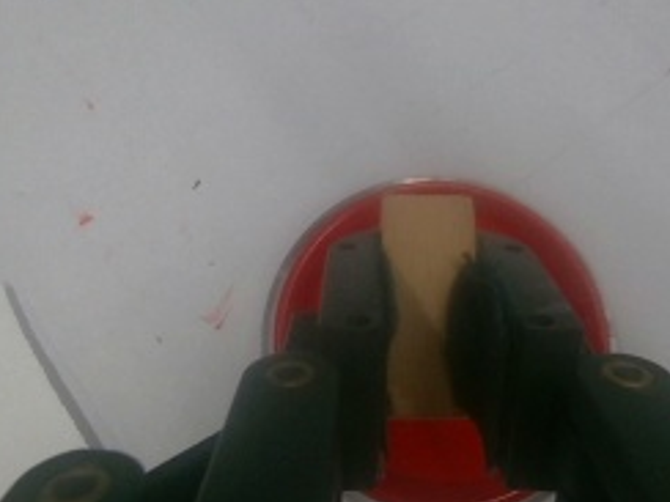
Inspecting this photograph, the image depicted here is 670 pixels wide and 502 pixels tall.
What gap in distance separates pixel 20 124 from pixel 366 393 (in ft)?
0.45

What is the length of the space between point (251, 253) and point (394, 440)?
6.0 cm

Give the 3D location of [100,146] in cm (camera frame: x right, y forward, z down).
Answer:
(-6.2, 16.5, -2.8)

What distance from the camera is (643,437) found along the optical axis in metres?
0.06

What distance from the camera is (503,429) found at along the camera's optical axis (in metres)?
0.08

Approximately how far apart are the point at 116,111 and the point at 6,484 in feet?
0.32

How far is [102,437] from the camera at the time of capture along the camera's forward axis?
0.14 m

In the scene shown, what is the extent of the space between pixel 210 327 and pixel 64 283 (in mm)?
38

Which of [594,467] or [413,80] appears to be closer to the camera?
[594,467]

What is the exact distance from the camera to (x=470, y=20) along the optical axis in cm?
17.8

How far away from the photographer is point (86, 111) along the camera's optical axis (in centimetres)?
16.8

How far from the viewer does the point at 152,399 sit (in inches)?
5.60

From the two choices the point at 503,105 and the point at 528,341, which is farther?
the point at 503,105

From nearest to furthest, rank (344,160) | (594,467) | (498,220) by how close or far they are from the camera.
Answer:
(594,467) < (498,220) < (344,160)

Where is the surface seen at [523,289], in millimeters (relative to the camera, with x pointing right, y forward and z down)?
(27, 84, 5)

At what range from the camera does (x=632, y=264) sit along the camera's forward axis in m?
0.15

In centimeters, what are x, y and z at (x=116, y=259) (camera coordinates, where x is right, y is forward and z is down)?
(-5.5, 15.4, 0.2)

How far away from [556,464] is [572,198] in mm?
99

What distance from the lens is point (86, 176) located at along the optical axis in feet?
0.53

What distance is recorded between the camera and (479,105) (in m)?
0.17

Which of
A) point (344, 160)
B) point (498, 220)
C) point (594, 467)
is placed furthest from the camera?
point (344, 160)

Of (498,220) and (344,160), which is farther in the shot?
(344,160)

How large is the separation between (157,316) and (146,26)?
87 millimetres
